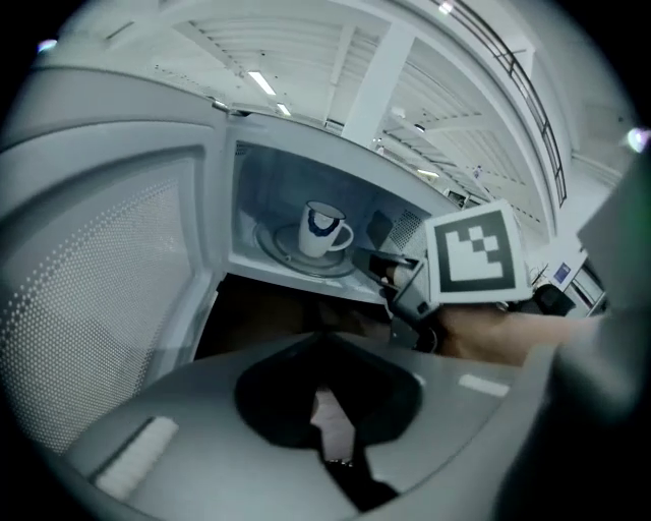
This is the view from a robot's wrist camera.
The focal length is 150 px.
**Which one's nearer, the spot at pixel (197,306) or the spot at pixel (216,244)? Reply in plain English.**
The spot at pixel (197,306) is the nearer one.

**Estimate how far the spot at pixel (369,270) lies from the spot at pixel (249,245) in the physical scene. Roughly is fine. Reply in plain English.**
Around 21 centimetres, point to point.

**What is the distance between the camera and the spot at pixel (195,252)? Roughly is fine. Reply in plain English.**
14 centimetres.

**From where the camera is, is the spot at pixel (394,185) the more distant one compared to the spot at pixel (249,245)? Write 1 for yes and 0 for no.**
0

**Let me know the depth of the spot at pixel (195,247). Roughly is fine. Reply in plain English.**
That's 14 centimetres.

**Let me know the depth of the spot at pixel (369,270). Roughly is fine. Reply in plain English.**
Close to 19 centimetres.

